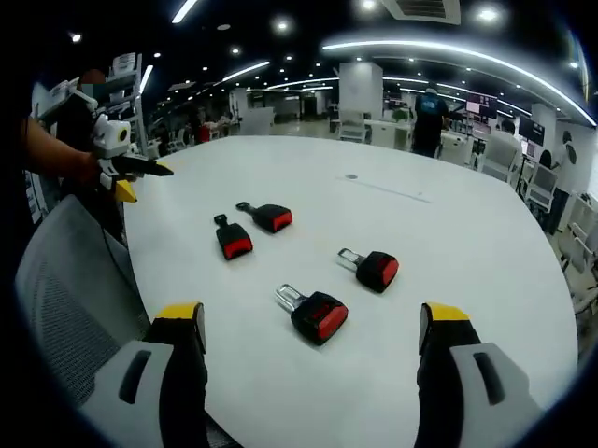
[request] I'd like to know the distance between pixel [424, 260] and pixel [273, 245]. Report lengths in cm. A rough figure will do.
[reply] 27 centimeters
[request] How far off is pixel [285, 319] from pixel [188, 259]? Report lengths in cm. A rough figure will do.
[reply] 21 centimeters
[request] How far would I have to move to get from pixel [190, 238] to pixel [438, 291] in a straight line? Report lengths in cm. A rough figure will do.
[reply] 46 centimeters
[request] Checking: how far is pixel [438, 291] from my camera right now? Report lengths in cm. A rough figure will do.
[reply] 23 centimeters
